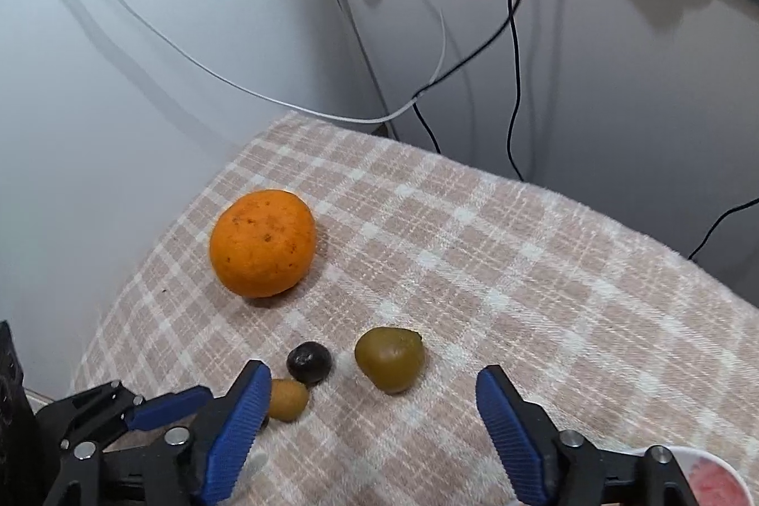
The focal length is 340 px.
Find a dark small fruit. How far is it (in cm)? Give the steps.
Location: (310, 363)
Edge pixels: (291, 376), (328, 351)
Apparent size = √((328 - 291)² + (376 - 351)²) = 45 px
Real size ≈ 2.5 cm
Depth = focal length · real size / apparent size = 340 · 2.5 / 45 = 18.9 cm
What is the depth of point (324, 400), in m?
0.182
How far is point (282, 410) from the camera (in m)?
0.169
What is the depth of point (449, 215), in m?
0.212
